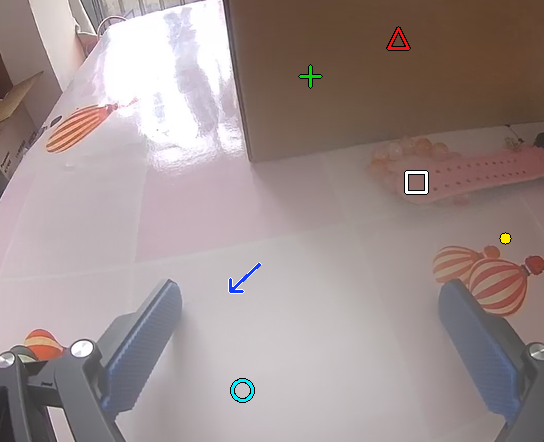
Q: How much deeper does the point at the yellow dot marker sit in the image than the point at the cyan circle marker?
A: 0.9 inches
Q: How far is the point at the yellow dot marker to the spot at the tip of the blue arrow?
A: 5.1 inches
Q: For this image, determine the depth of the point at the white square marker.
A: 5.4 inches
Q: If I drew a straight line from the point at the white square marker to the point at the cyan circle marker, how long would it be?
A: 4.6 inches
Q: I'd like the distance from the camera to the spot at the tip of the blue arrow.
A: 4.8 inches
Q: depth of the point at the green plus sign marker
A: 5.0 inches
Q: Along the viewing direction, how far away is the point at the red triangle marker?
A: 4.5 inches
